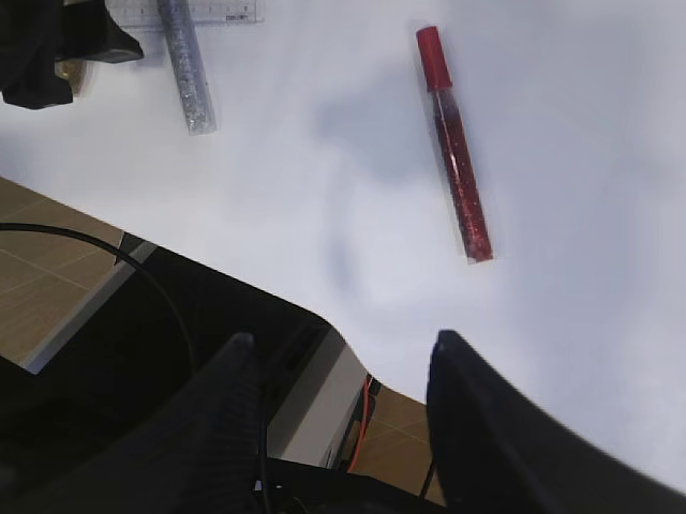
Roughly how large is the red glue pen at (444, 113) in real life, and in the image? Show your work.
True size ≈ 12.9 cm
Edges: (424, 28), (480, 261)
Apparent size = √((480 − 424)² + (261 − 28)²) = 240 px
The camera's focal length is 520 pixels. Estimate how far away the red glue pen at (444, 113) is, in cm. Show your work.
Depth = focal length × true size / apparent size = 520 × 12.9 / 240 = 27.9 cm
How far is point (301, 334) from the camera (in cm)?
74.1
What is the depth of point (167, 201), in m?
0.324
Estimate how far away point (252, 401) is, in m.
0.111
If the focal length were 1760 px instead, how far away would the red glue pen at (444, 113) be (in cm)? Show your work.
Depth = focal length × true size / apparent size = 1760 × 12.9 / 240 = 94.6 cm
